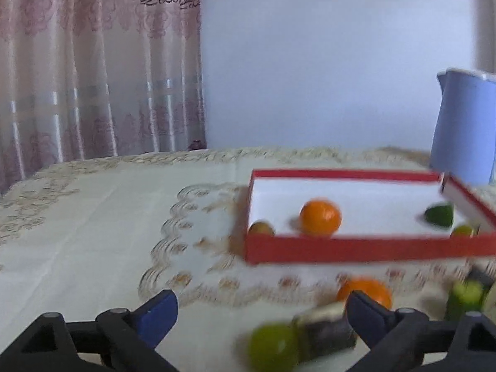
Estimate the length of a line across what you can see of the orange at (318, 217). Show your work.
Real size ≈ 4.4 cm
Opposite edges: (299, 217), (341, 217)
Apparent size = 341 − 299 = 42 px
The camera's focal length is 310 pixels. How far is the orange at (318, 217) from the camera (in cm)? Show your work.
Depth = focal length × real size ÷ apparent size = 310 × 4.4 ÷ 42 = 32.5 cm
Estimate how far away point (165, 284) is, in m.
0.258
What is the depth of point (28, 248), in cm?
29.5
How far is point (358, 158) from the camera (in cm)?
63.2
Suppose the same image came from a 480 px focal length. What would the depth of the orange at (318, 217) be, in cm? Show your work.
Depth = focal length × real size ÷ apparent size = 480 × 4.4 ÷ 42 = 50.3 cm
